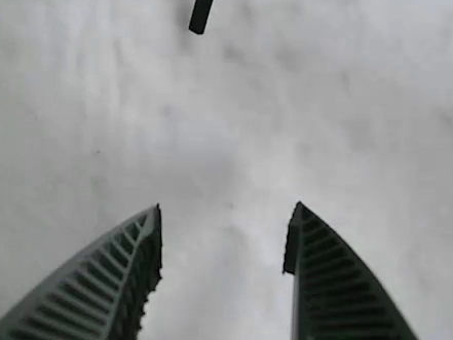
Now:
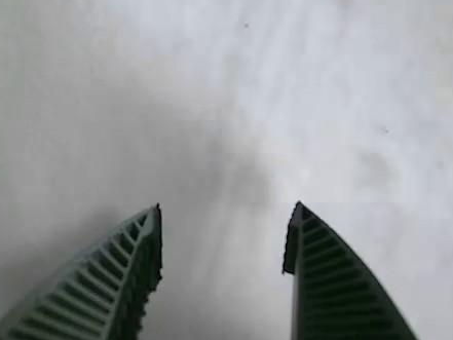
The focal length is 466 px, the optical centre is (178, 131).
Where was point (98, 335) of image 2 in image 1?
on the gripper
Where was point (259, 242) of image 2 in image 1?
[170, 318]
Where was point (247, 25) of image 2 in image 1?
[103, 143]
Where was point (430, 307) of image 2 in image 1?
out of view
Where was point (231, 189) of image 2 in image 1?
hidden
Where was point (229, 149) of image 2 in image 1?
hidden
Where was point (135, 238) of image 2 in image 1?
on the gripper
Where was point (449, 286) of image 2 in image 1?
hidden
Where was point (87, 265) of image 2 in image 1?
on the gripper
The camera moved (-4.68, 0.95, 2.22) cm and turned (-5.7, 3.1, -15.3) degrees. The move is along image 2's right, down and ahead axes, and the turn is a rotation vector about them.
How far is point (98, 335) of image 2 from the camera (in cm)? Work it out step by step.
Same point in image 1: it moves with the camera, so can't triangulate
Estimated depth ≈ 8.5 cm
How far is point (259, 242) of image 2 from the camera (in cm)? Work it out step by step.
Same point in image 1: (170, 318)
Lens distortion: small
Without the rotation = (170, 318) rotated by (5.7, -3.1, 15.3) degrees = (104, 256)
Shift in x = 104 - 259 = -155 px
Pixels from centre = 104 - 178 = -74 px
Depth = (focal length * move right - pixels from centre * move ahead) / shift = (466 * (-4.68) - (-74) * 2.22) / (-155) = (-2180.88 - (-164.28)) / (-155) = -2016.6 / (-155) = 13.0 cm
